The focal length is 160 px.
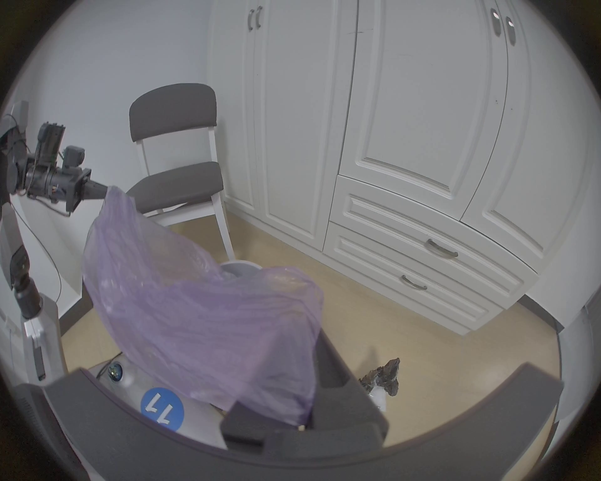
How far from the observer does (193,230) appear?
937 millimetres

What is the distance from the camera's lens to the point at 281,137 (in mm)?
544

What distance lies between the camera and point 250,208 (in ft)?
2.973

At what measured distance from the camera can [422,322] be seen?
0.559 meters

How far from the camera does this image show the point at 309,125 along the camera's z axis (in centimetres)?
46.3

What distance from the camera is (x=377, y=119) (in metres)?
0.345

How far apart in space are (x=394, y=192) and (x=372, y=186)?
0.226 ft

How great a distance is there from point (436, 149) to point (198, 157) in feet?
4.194

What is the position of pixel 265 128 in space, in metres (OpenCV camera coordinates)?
(-0.135, -0.448, 0.559)

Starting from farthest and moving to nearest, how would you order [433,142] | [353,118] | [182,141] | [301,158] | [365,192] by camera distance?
[182,141], [301,158], [365,192], [353,118], [433,142]

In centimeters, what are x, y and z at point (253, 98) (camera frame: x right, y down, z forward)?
(-18.8, -57.4, 50.5)

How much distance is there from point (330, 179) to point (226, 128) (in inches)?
24.44

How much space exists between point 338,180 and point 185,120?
670 mm

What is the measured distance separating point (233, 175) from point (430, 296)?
3.678ft

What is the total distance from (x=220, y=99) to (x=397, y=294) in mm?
1239

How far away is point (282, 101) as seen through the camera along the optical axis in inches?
18.02

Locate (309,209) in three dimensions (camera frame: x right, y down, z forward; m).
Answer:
(0.039, -0.131, 0.655)

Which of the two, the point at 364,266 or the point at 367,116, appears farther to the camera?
the point at 364,266

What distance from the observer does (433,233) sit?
1.318ft

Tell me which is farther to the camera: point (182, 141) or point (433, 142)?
point (182, 141)

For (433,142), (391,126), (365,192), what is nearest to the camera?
(433,142)

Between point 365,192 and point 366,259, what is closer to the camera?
point 365,192

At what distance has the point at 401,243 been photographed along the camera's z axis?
484 mm
